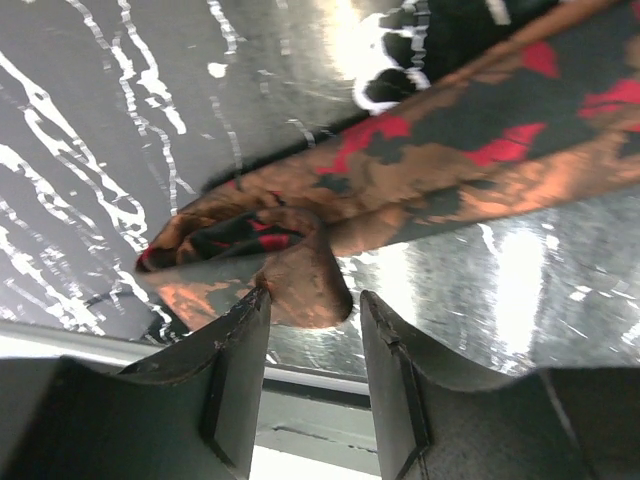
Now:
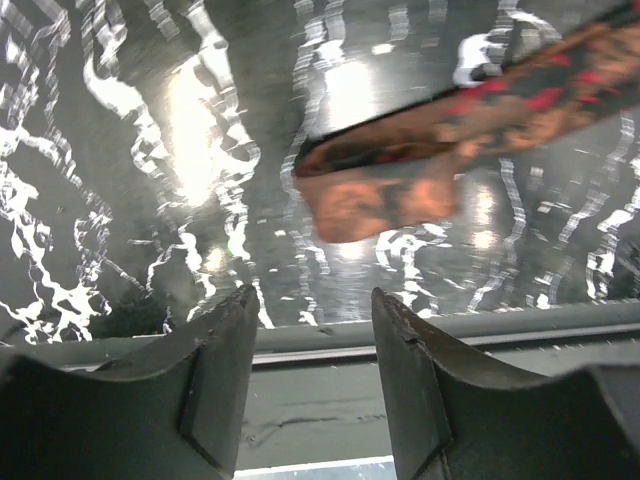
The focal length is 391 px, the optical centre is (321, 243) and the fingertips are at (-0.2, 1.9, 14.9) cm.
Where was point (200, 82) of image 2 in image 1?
[50, 137]
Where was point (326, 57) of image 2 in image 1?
[153, 92]
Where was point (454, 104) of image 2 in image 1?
[329, 157]
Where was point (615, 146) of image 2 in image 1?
out of view
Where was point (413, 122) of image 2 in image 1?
[278, 183]
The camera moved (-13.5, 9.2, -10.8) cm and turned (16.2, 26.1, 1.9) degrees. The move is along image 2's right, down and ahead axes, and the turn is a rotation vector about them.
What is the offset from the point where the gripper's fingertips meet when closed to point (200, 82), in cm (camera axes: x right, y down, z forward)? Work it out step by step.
In image 1: (50, 137)
Lens distortion: small
Without the rotation = (50, 137) rotated by (-16.2, -26.1, -1.9) degrees = (-351, 240)
Disparity in x = -351 - 200 = -551 px
Pixels from centre = -351 - 321 = -672 px
Depth = (focal length × move right - pixels from centre × move ahead) / disparity = (391 × (-13.5) - (-672) × (-10.8)) / (-551) = (-5278.5 - 7257.6) / (-551) = -12536.1 / (-551) = 22.8 cm
Right of the camera = (x - centre x) × depth / focal length = (200 - 321) × 22.8 / 391 = -7.1 cm
Down from the camera = (y - centre y) × depth / focal length = (82 - 243) × 22.8 / 391 = -9.4 cm
Offset = (right, down, depth) - fingertips = (-7.1, -9.4, 22.8) - (-0.2, 1.9, 14.9) = (-6.9, -11.3, 7.9) cm
Between the fingers? no
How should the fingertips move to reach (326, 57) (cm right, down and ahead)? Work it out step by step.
In image 1: (153, 92)
Lens distortion: small
Without the rotation = (153, 92) rotated by (-16.2, -26.1, -1.9) degrees = (-110, 189)
Disparity in x = -110 - 326 = -436 px
Pixels from centre = -110 - 321 = -431 px
Depth = (focal length × move right - pixels from centre × move ahead) / disparity = (391 × (-13.5) - (-431) × (-10.8)) / (-436) = (-5278.5 - 4654.8) / (-436) = -9933.3 / (-436) = 22.8 cm
Right of the camera = (x - centre x) × depth / focal length = (326 - 321) × 22.8 / 391 = 0.3 cm
Down from the camera = (y - centre y) × depth / focal length = (57 - 243) × 22.8 / 391 = -10.8 cm
Offset = (right, down, depth) - fingertips = (0.3, -10.8, 22.8) - (-0.2, 1.9, 14.9) = (0.5, -12.7, 7.9) cm
Between the fingers? no
